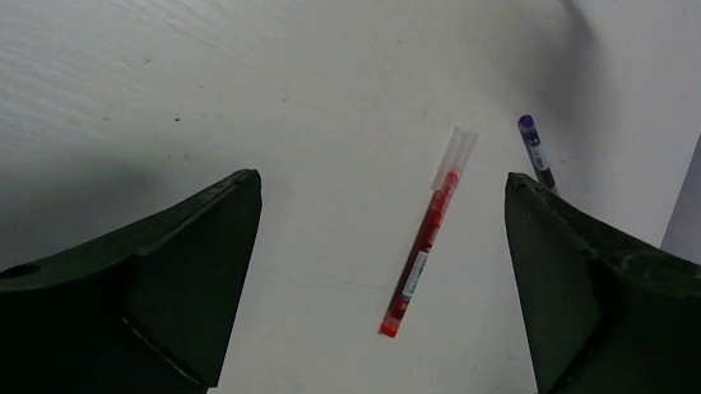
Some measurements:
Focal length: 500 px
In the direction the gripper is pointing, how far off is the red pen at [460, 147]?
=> Roughly 11.9 cm.
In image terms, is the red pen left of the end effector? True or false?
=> False
